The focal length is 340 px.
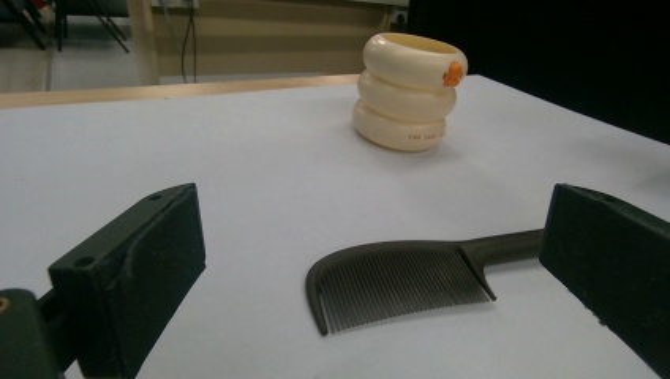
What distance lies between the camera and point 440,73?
0.305 metres

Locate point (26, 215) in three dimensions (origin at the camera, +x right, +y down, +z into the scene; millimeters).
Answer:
(-191, 16, 210)

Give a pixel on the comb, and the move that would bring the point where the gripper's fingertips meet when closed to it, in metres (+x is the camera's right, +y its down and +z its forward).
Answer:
[403,288], offset (0.030, 0.055, 0.088)

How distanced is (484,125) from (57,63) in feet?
9.571

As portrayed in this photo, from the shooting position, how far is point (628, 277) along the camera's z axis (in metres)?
0.071

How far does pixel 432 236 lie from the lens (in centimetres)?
25.3

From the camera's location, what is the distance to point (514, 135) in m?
0.447

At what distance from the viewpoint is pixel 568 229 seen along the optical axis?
8.5cm

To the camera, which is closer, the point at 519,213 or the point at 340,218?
the point at 340,218

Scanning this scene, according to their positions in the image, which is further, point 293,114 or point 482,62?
point 482,62

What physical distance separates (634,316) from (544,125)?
0.502 m

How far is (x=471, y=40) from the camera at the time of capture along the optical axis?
4.464 feet

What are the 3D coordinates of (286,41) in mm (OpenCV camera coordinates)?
(-228, -702, 1623)

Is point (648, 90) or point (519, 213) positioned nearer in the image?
point (519, 213)

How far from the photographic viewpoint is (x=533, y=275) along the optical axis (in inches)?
9.19

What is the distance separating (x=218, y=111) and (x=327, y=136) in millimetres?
126

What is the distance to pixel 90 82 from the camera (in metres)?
2.141

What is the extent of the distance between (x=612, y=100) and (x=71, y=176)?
1339 mm
